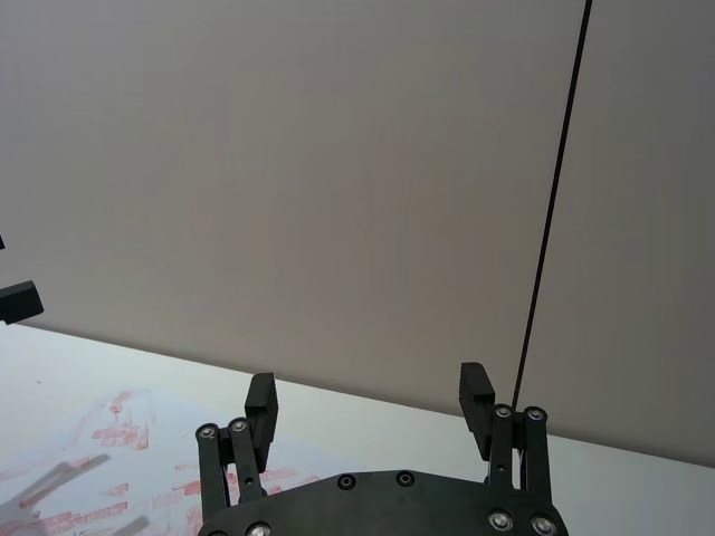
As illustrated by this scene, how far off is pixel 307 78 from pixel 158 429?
370mm

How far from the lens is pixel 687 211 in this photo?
36.4cm

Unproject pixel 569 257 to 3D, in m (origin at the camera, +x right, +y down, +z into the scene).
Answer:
(0.192, -0.010, 0.401)

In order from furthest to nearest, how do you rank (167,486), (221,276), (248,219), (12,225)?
(12,225), (221,276), (248,219), (167,486)

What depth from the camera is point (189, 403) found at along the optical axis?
1.534 ft

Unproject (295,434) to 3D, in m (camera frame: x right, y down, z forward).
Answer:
(-0.064, 0.166, 0.434)

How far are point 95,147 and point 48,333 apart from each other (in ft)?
0.894

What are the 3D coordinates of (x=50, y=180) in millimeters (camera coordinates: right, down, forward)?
(-373, -106, 523)

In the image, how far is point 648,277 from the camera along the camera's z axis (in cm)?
38.8

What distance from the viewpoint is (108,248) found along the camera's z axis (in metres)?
0.533

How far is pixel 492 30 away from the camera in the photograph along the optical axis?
0.360 metres

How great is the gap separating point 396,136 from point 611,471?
14.78 inches

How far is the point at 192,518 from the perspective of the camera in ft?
1.127

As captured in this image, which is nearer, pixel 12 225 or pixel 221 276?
pixel 221 276

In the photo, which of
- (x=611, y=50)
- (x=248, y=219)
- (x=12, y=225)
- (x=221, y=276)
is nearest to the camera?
(x=611, y=50)

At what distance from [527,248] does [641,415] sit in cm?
20.6

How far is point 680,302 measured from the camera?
1.271ft

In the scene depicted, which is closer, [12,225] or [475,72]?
[475,72]

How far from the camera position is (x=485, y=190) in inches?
15.81

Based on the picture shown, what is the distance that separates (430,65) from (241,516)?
374 millimetres

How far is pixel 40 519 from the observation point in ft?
1.108

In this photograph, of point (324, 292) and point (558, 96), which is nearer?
point (558, 96)

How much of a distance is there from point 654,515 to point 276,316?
402 millimetres
